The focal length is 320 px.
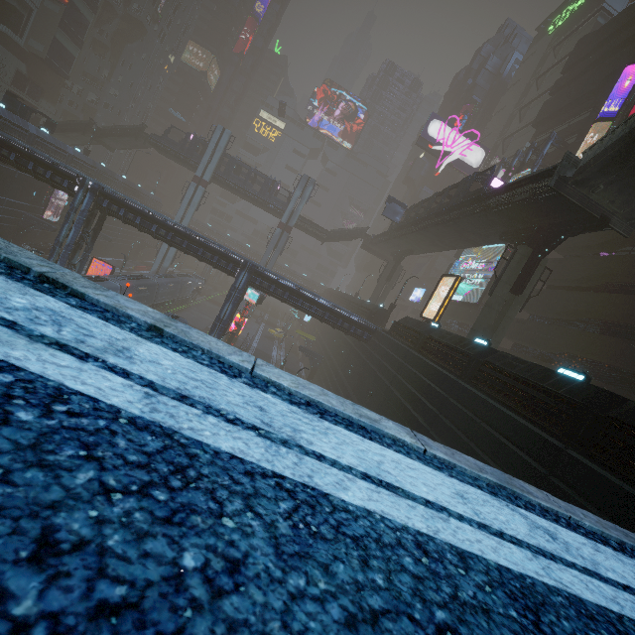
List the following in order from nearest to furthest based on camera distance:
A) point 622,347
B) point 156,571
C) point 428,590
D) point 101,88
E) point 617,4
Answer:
point 156,571, point 428,590, point 622,347, point 617,4, point 101,88

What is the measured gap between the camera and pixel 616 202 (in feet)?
53.4

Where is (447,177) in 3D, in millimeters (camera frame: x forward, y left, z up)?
(78250, -32156, 34601)

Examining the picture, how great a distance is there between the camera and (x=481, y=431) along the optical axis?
12586 mm

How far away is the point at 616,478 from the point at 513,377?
520 cm

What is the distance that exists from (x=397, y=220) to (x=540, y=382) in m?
31.7

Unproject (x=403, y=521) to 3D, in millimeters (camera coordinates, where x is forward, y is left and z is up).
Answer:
(1199, -324, -770)

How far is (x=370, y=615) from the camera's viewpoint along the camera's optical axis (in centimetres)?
76

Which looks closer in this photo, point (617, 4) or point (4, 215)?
point (4, 215)

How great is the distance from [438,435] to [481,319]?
9417 millimetres

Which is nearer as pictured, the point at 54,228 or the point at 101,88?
the point at 54,228

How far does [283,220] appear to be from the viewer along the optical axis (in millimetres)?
49188

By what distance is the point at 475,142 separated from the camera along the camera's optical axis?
62.1 m

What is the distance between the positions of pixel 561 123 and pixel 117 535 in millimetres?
54369

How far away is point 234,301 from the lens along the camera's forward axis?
27.3 meters

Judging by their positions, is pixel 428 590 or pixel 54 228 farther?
pixel 54 228

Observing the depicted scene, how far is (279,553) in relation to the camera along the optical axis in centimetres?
79

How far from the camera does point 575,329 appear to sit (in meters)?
23.0

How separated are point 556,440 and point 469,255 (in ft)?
116

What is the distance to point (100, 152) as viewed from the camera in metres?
65.4

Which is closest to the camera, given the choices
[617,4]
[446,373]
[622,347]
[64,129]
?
[446,373]

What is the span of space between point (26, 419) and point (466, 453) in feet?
48.1

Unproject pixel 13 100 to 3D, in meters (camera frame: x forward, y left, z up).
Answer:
(33.16, 31.76, 22.64)
